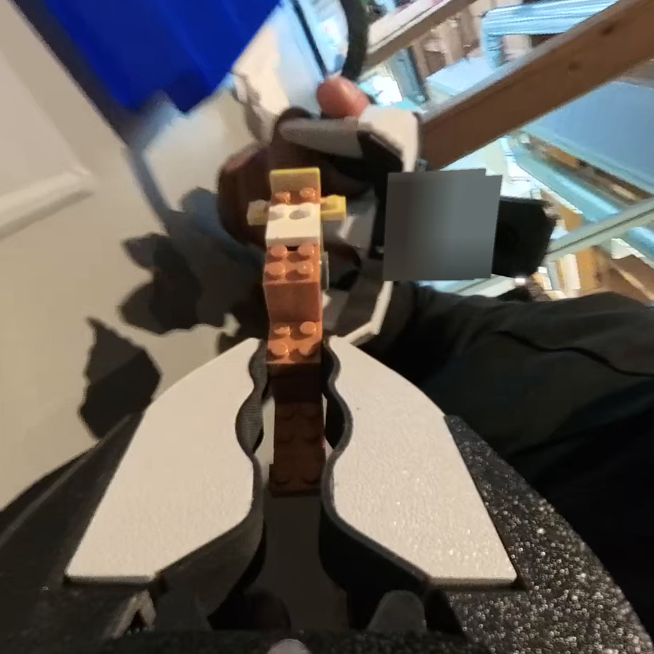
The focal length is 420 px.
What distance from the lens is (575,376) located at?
0.378 metres

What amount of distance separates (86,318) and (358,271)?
0.489ft

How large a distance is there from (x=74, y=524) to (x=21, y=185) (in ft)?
0.431

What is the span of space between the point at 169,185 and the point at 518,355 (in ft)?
1.104

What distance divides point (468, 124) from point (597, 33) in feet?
1.352

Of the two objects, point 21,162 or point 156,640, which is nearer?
point 156,640

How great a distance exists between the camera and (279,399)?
0.410ft

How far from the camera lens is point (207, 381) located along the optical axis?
0.102m

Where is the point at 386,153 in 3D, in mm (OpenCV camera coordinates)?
(21, -65, 175)

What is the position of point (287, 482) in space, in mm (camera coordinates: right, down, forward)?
(-11, 44, 114)

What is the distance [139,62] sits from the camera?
0.750ft

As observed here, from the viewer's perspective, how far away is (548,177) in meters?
4.542

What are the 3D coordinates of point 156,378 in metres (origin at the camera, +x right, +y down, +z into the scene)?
(-0.072, 0.023, 0.173)

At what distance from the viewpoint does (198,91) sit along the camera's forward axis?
23.5 centimetres

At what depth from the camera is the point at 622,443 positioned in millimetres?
326

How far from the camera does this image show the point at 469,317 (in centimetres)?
47.9

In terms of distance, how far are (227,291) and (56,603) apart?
22.9 centimetres

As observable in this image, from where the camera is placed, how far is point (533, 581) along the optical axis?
60 mm

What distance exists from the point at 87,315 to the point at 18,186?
4.8 cm
